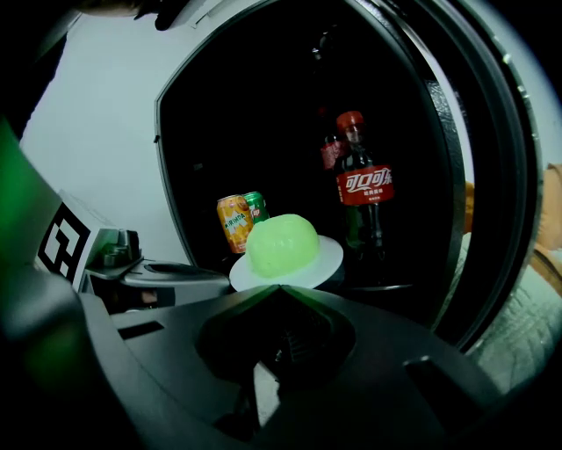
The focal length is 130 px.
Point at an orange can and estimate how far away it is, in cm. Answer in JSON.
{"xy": [233, 208], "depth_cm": 22.7}
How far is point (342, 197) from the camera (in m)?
0.13
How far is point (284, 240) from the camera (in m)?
0.14
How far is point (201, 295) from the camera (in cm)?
12.6
